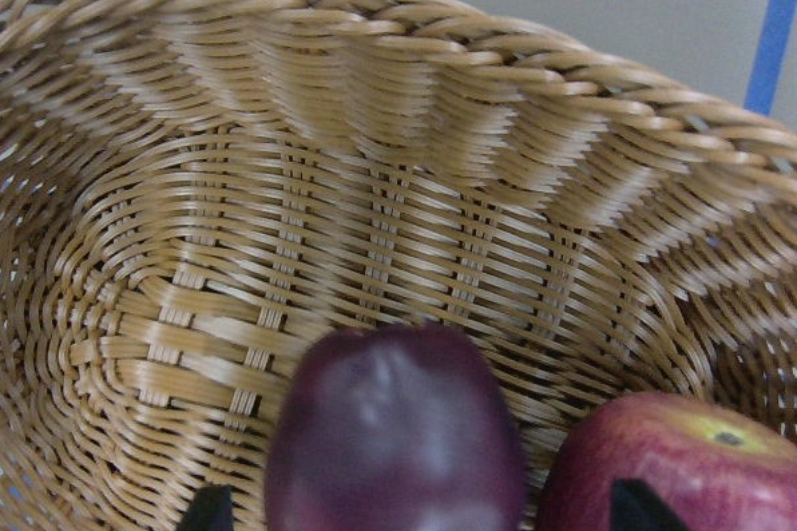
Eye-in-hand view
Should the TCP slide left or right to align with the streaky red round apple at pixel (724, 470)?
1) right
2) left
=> 1)
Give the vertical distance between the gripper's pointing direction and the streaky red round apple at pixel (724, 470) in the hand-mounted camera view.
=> 8 millimetres up
